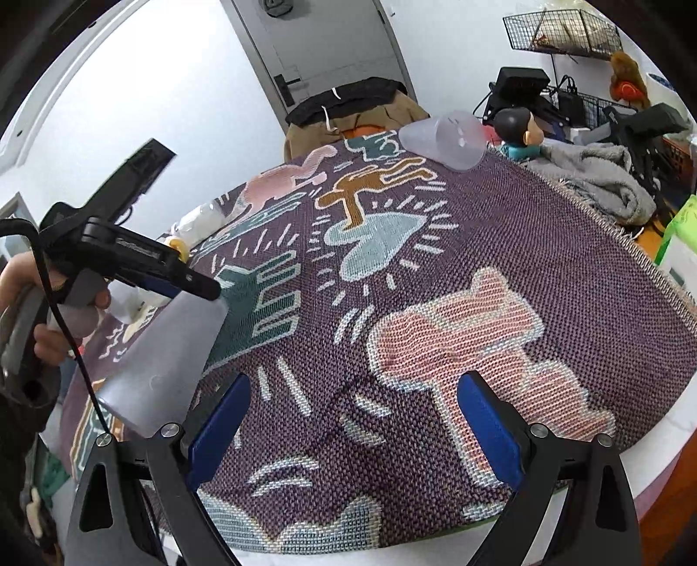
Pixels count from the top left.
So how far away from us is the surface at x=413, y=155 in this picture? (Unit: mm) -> 399 millimeters
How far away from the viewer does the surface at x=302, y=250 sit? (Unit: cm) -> 29.7 centimeters
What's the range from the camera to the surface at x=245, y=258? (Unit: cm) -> 33.8 centimeters
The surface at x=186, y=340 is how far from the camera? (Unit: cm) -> 18.9 centimeters
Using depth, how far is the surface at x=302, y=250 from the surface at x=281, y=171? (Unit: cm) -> 29.9 centimeters
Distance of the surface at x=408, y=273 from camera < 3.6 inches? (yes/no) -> No
